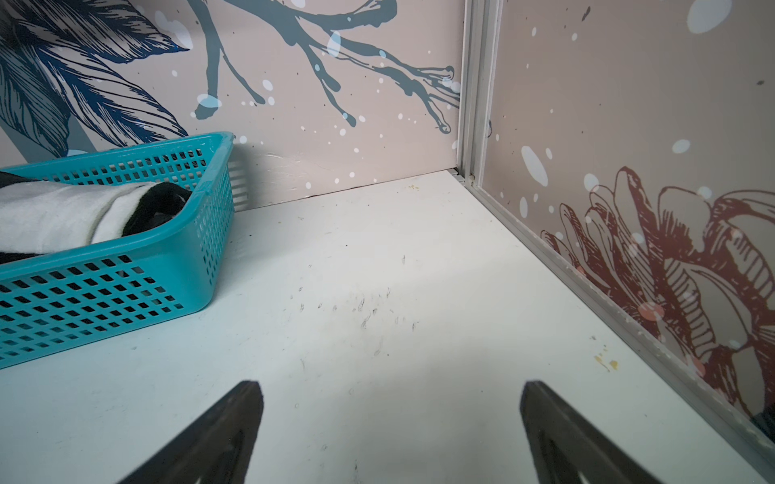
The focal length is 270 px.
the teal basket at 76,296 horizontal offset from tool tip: Left 25.5cm.
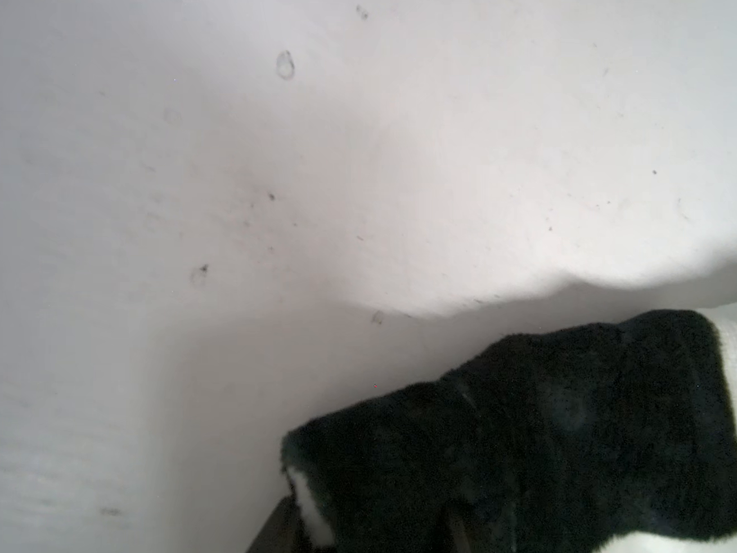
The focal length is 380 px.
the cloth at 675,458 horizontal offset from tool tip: Right 9.3cm.
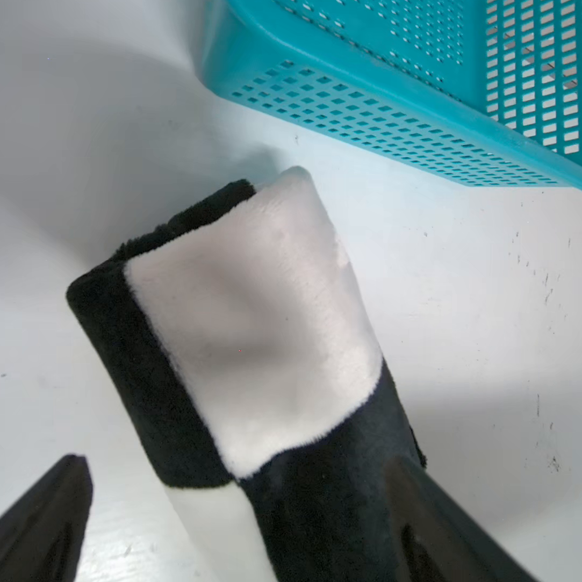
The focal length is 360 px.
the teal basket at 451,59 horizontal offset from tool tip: Right 20.2cm.
